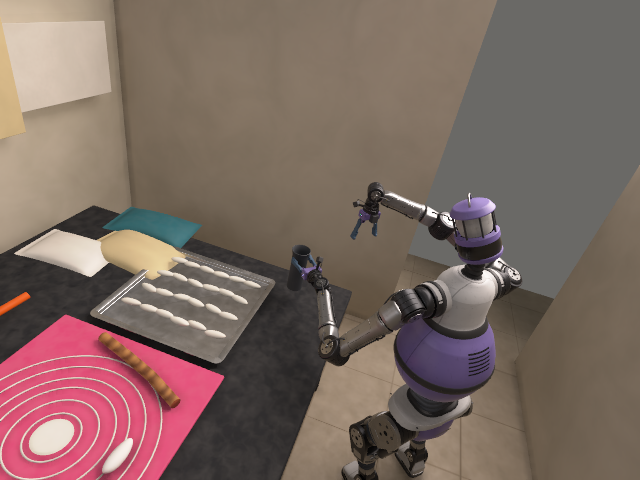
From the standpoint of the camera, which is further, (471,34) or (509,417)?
(509,417)

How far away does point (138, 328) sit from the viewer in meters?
1.677

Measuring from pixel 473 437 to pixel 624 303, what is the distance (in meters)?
1.133

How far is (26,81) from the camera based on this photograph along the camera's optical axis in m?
1.980

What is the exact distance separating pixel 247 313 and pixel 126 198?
73.09 inches

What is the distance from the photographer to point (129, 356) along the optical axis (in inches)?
59.72

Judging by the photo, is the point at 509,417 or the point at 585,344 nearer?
the point at 585,344

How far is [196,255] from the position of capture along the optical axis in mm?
2155

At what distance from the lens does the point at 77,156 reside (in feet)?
8.446

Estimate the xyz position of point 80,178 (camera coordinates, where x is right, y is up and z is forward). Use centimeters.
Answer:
(-157.8, 40.5, 265.3)

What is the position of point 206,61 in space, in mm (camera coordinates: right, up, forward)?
(-701, 1103, 2487)

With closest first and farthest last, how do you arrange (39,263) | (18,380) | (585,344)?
(18,380), (39,263), (585,344)

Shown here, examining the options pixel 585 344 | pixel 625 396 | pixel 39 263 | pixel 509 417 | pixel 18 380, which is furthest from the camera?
pixel 509 417

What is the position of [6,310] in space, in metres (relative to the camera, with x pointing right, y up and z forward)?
(-1.251, -0.281, 1.607)

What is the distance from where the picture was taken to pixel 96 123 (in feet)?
8.667

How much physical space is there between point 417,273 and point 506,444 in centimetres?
164.0

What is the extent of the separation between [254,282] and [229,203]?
1045mm

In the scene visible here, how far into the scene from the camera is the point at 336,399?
245.5 centimetres

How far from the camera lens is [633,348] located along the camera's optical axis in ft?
5.773

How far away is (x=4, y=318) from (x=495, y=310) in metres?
3.365

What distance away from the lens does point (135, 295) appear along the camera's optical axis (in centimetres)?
185.9

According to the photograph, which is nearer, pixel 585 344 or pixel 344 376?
pixel 585 344

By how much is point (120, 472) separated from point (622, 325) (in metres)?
2.146
